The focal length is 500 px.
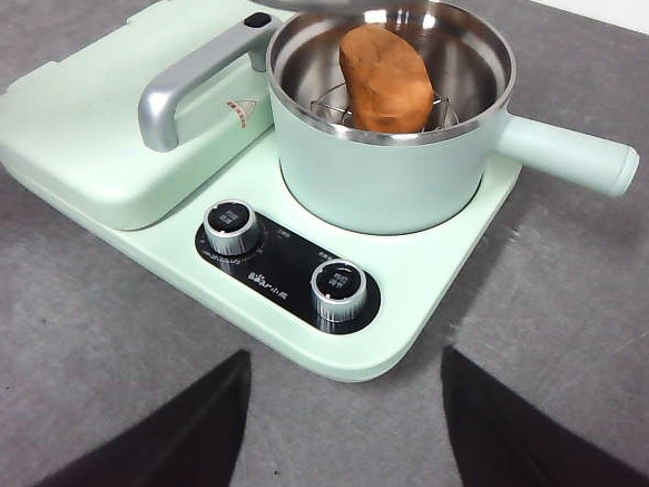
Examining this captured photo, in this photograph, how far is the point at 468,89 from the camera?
0.35 meters

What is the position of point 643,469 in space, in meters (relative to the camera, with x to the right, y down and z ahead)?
(0.193, 0.137, 0.297)

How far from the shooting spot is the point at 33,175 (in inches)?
14.39

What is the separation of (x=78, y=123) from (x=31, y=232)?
0.12 metres

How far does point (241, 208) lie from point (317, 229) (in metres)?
0.05

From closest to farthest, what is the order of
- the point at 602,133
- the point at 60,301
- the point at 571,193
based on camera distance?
the point at 60,301 < the point at 571,193 < the point at 602,133

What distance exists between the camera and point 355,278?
0.976 ft

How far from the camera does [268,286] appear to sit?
31.6 cm

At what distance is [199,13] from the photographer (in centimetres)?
46.0

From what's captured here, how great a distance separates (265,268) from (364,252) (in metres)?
0.07

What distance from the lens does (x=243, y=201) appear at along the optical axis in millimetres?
332

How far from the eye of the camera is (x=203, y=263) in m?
0.33

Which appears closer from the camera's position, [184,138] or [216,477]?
[216,477]

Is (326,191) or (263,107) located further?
(263,107)

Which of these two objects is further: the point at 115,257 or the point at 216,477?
the point at 115,257

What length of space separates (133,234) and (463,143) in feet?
0.73

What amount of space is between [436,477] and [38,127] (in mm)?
353

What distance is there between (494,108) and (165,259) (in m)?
0.23

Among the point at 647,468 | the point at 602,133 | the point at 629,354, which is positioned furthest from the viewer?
the point at 602,133

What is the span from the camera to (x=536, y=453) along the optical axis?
0.246 feet

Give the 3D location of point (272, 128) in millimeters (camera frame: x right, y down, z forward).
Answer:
(-42, -93, 409)

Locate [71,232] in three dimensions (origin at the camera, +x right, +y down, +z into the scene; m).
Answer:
(-0.207, -0.009, 0.422)

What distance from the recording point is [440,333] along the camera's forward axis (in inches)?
14.05
